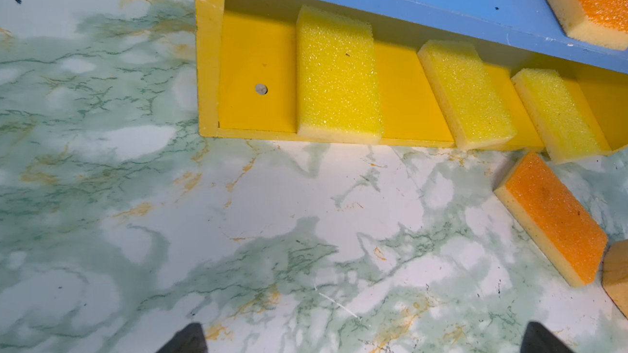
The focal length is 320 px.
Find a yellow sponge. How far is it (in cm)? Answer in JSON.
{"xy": [337, 68], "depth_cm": 27.6}
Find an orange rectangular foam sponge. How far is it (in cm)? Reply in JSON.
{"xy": [533, 193], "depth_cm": 33.2}
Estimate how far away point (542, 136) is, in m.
0.39
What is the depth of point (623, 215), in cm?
41.3
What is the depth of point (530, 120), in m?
0.40
